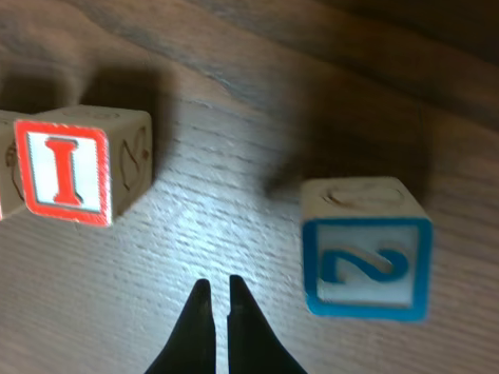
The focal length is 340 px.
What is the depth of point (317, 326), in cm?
13.0
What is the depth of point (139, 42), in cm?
11.1
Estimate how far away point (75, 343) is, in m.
0.168
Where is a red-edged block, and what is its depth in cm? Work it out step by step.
Location: (74, 151)
Edges: (20, 165), (150, 165)
Size in the image = 150 - 20 = 130 px
True size ≈ 3.9 cm
Distance = focal length × true size / size in the image = 340 × 3.9 / 130 = 10.2 cm
